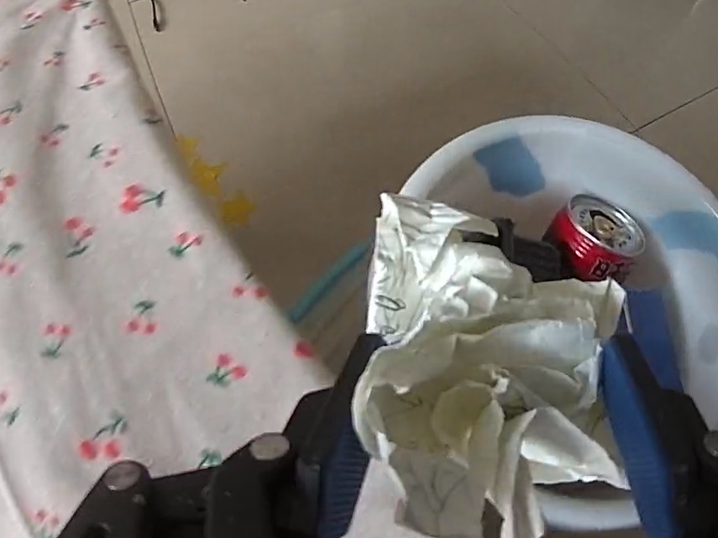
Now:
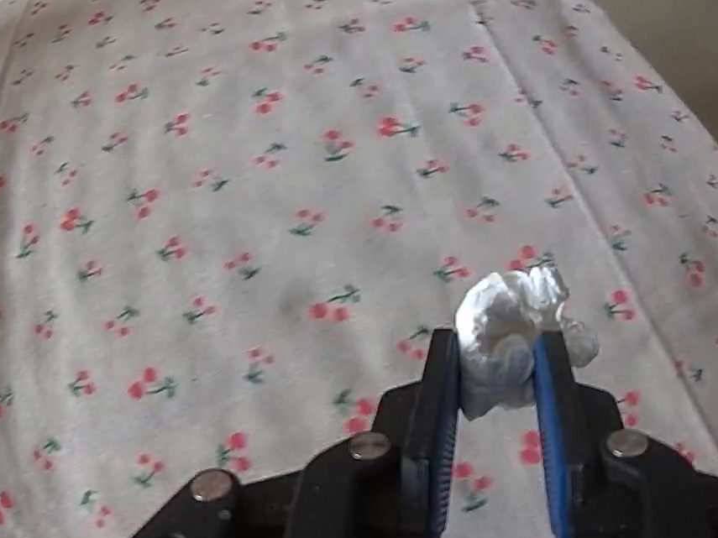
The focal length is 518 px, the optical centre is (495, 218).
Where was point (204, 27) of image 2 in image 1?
out of view
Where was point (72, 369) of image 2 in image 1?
out of view
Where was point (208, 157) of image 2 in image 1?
out of view
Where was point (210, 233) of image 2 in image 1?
out of view
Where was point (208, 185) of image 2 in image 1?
out of view
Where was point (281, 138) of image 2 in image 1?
out of view
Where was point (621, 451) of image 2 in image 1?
on the gripper
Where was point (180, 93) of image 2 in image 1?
out of view
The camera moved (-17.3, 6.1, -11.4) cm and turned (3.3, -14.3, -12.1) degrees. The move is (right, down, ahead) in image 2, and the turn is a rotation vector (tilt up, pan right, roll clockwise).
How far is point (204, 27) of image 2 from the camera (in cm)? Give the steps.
Match in image 1: out of view, so can't triangulate
Depth ≈ 24.0 cm
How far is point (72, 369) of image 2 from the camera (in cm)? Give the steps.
Match in image 1: out of view, so can't triangulate
Depth ≈ 14.0 cm
